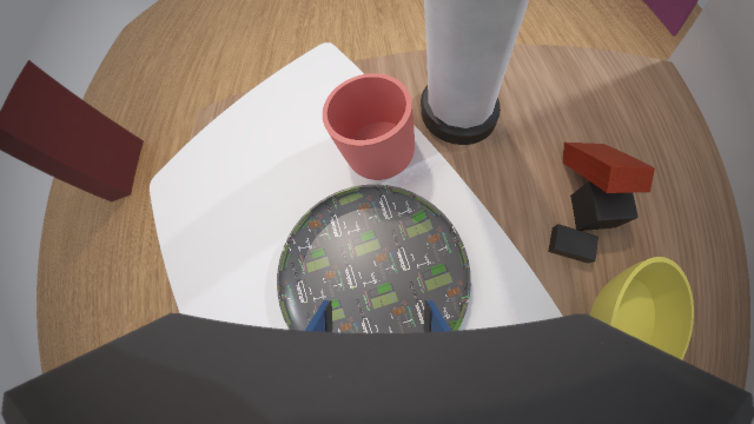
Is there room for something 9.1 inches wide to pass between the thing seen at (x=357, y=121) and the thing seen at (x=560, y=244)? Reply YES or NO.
NO
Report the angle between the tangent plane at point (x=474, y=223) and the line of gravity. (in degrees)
90
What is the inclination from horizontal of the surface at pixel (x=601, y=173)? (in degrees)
90
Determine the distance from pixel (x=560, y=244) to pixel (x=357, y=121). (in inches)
9.6
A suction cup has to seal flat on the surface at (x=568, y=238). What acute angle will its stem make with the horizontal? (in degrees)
90
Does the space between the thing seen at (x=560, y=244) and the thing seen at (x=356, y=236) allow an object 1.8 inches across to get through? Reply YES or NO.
YES
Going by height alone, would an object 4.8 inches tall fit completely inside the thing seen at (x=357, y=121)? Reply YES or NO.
NO
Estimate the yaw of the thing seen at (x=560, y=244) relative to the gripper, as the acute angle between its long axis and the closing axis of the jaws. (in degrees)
19
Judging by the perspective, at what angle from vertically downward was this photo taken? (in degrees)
19
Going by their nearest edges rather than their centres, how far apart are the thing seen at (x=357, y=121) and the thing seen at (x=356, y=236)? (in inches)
0.5
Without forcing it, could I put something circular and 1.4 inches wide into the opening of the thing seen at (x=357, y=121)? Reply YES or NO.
YES
